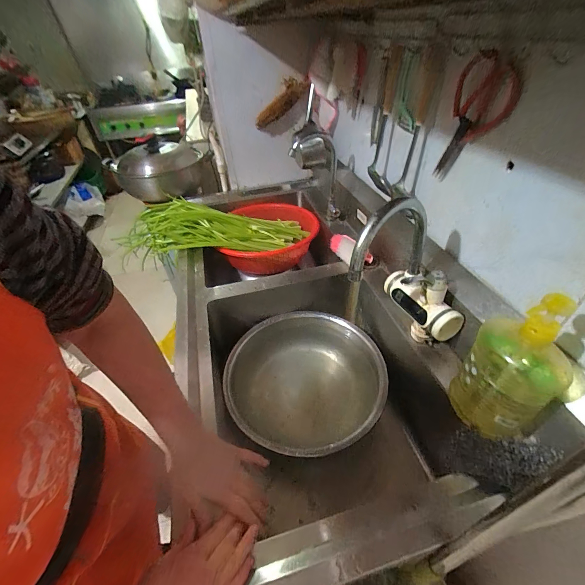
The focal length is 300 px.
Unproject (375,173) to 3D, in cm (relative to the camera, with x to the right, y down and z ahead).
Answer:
(21.1, -30.2, 75.9)

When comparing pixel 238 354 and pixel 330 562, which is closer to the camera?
pixel 330 562

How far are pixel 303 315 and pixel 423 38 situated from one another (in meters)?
0.664

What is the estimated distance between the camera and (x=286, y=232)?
1.051 m

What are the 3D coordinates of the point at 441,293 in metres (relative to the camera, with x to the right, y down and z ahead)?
(0.276, 0.002, 0.554)

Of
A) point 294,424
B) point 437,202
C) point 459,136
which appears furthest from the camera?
point 294,424

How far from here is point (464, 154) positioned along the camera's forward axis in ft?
1.719

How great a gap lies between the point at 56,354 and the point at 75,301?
52 mm

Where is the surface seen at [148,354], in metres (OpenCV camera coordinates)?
(-0.197, 0.086, 0.410)

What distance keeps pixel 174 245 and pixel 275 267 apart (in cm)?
32.1

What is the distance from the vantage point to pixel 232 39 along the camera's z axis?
875mm

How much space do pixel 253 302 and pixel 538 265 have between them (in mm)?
582

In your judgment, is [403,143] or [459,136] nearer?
[459,136]

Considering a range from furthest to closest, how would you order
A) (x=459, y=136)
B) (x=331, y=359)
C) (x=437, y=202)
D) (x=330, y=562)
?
1. (x=331, y=359)
2. (x=437, y=202)
3. (x=459, y=136)
4. (x=330, y=562)

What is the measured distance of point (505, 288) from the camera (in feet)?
1.652

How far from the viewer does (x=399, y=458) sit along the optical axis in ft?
2.261

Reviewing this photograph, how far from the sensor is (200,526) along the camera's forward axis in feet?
1.292

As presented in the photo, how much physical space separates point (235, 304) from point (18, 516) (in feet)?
1.862

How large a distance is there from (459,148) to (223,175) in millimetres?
884

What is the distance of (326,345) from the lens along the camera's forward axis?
839 millimetres

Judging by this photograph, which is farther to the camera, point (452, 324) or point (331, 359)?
point (331, 359)

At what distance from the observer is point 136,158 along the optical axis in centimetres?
110.7

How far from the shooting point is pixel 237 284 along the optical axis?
78.0cm
